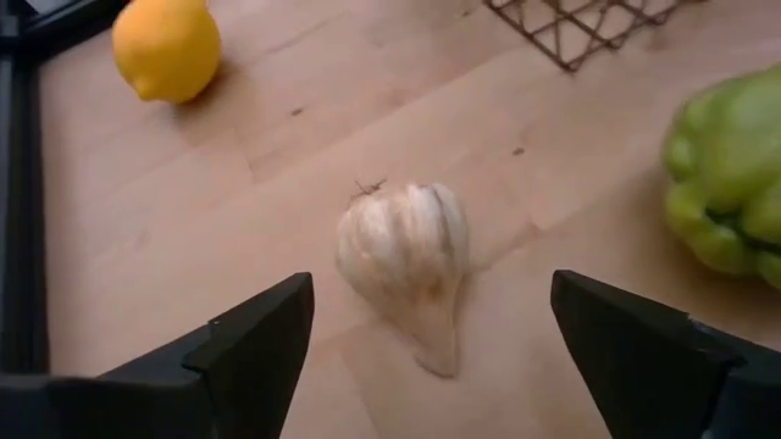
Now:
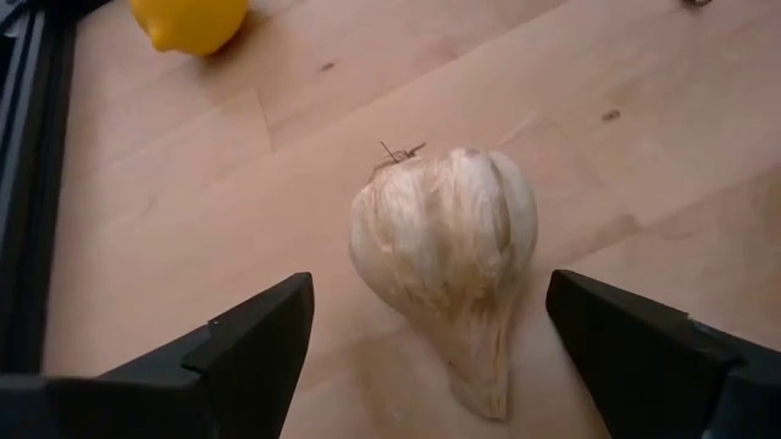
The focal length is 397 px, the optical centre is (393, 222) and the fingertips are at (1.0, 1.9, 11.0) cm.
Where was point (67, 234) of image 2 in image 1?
[58, 268]
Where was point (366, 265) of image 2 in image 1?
[350, 267]
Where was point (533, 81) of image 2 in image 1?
[462, 125]
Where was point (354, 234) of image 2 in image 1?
[341, 246]
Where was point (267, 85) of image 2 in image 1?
[244, 128]
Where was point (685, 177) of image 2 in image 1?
[569, 194]
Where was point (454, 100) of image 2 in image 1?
[404, 141]
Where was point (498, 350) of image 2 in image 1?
[449, 323]
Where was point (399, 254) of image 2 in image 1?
[375, 259]
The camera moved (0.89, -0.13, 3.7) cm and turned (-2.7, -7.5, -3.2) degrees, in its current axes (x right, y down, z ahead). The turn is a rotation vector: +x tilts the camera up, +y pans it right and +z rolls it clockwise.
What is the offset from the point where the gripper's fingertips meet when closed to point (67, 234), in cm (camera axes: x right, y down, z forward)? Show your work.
In image 1: (58, 268)
Lens distortion: small
With the camera's turn undone = (58, 268) rotated by (2.7, 7.5, 3.2) degrees = (138, 230)
Shift in x = 138 − 67 = 71 px
Pixels from centre = 138 − 393 = -255 px
Depth = (focal length × move right − pixels from centre × move ahead) / shift = (397 × 0.89 − (-255) × 3.7) / 71 = (353.33 − (-943.5)) / 71 = 1296.83 / 71 = 18.3 cm
Right of the camera ≈ -15.3 cm
Down from the camera ≈ 0.6 cm
From the fingertips = (right, down, depth) − fingertips = (-15.3, 0.6, 18.3) − (1.0, 1.9, 11.0) = (-16.3, -1.3, 7.3) cm
Is that point where the fingertips would close? no
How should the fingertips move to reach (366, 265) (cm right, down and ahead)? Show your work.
In image 1: (350, 267)
Lens distortion: small
With the camera's turn undone = (350, 267) rotated by (2.7, 7.5, 3.2) degrees = (400, 247)
Shift in x = 400 − 366 = 34 px
Pixels from centre = 400 − 393 = 7 px
Depth = (focal length × move right − pixels from centre × move ahead) / shift = (397 × 0.89 − 7 × 3.7) / 34 = (353.33 − 25.9) / 34 = 327.43 / 34 = 9.6 cm
Right of the camera = (x − centre x) × depth / focal length = (366 − 393) × 9.6 / 397 = -0.7 cm
Down from the camera = (y − centre y) × depth / focal length = (265 − 222) × 9.6 / 397 = 1.0 cm
From the fingertips = (right, down, depth) − fingertips = (-0.7, 1.0, 9.6) − (1.0, 1.9, 11.0) = (-1.7, -0.9, -1.4) cm
Is that point where the fingertips would close? maybe
